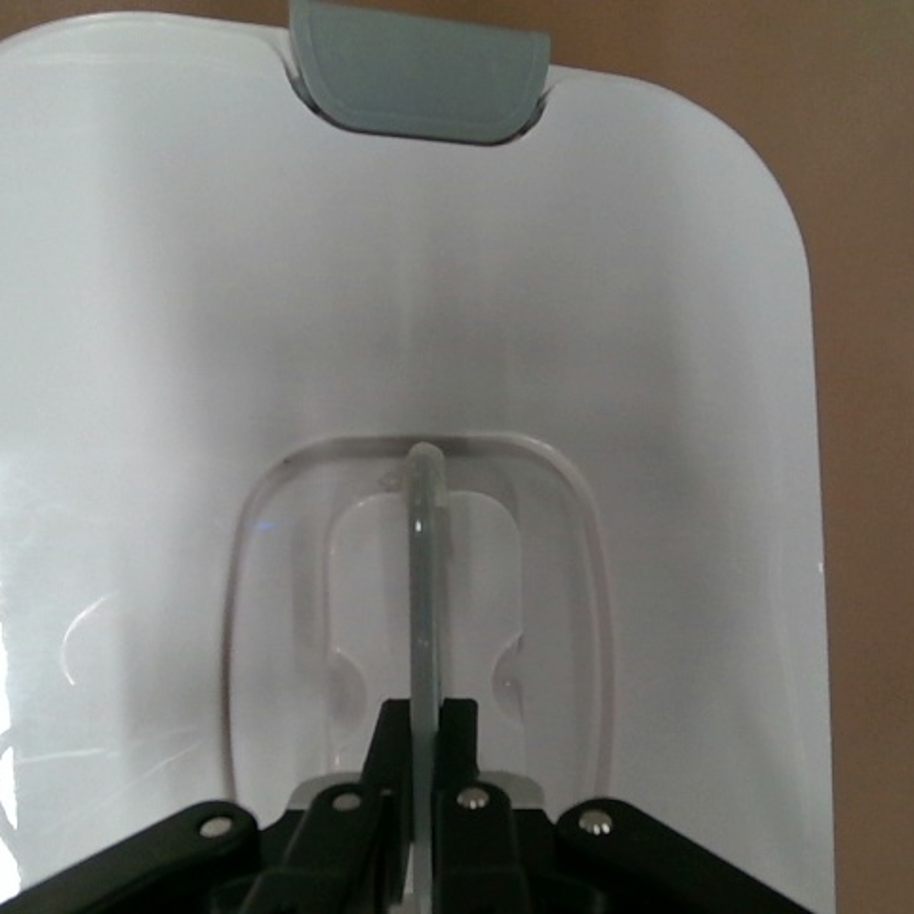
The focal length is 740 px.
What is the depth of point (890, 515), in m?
0.409
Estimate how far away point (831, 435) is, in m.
0.399
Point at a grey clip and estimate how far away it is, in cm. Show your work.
Location: (393, 75)
Opposite edges: (297, 60), (540, 95)
Span in pixels = √((540 − 297)² + (95 − 60)²) = 246 px
True span ≈ 7.0 cm
Distance = focal length × true span ÷ span in pixels = 740 × 7.0 ÷ 246 = 21.1 cm
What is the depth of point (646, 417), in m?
0.220
